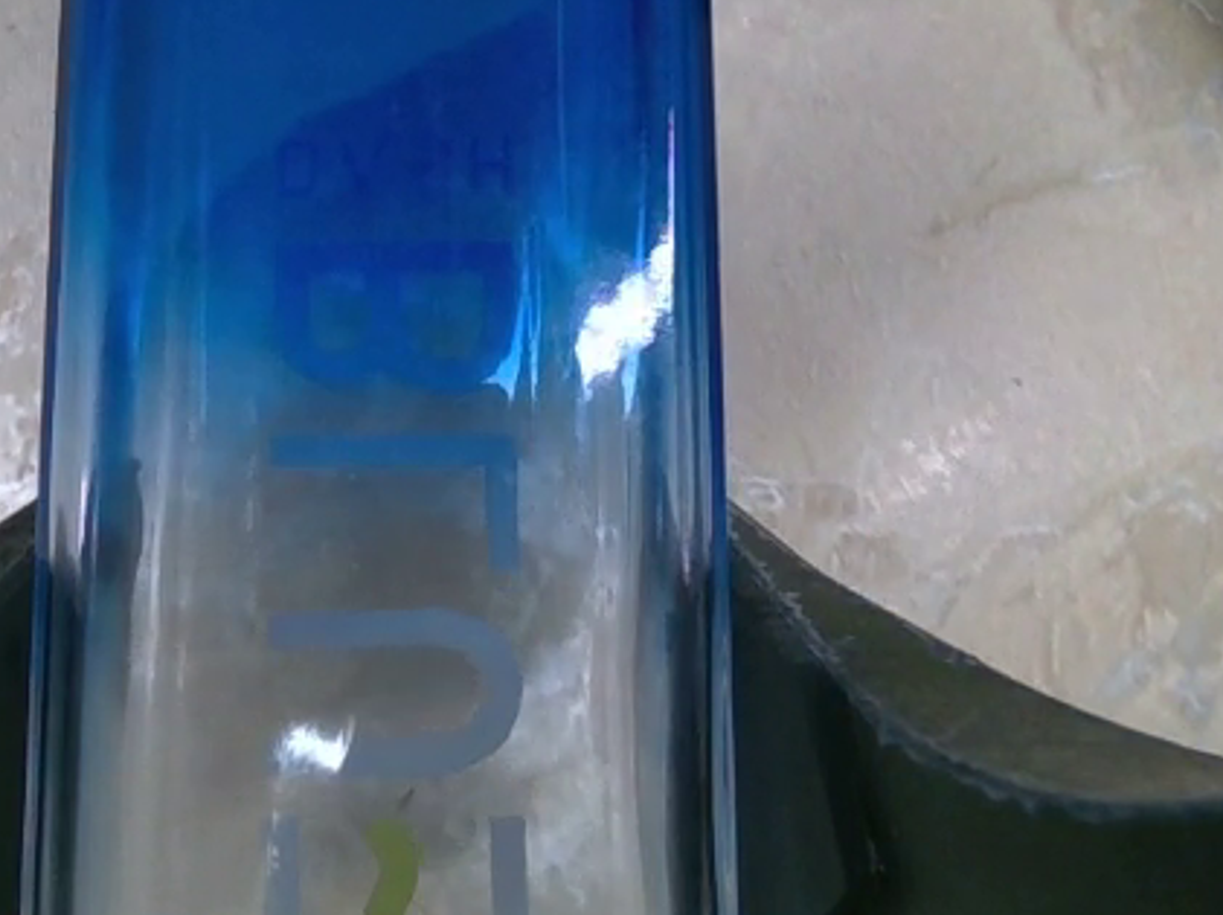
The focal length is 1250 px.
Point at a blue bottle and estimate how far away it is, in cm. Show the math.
Pixel: (384, 684)
Endpoints: (53, 284), (713, 284)
Span in pixels = 713 − 53 = 660 px
Actual span ≈ 5.7 cm
Depth = focal length × actual span / span in pixels = 1250 × 5.7 / 660 = 10.8 cm
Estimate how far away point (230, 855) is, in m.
0.10
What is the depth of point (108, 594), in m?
0.10
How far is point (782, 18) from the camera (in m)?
0.23
